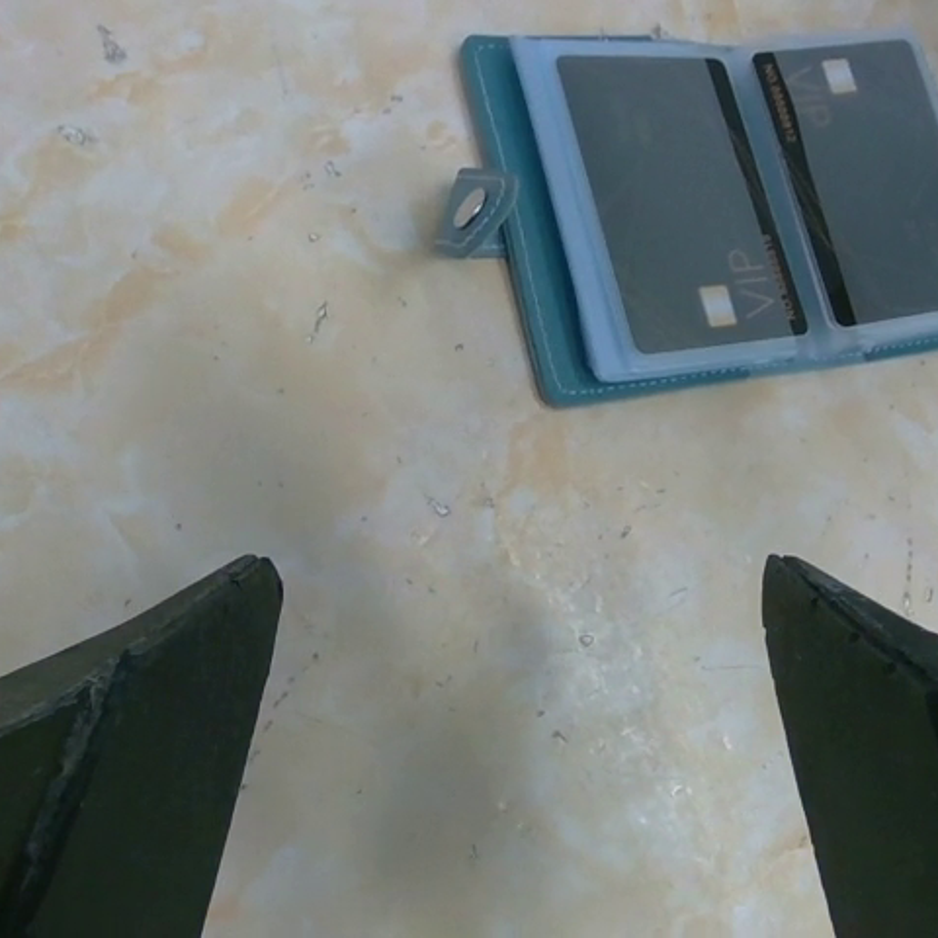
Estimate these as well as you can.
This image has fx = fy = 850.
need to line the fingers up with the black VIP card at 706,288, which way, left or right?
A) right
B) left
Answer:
A
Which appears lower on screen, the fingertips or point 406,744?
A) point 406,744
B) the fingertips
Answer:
A
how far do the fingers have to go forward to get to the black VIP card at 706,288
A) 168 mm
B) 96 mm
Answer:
B
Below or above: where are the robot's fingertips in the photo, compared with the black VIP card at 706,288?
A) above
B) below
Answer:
B
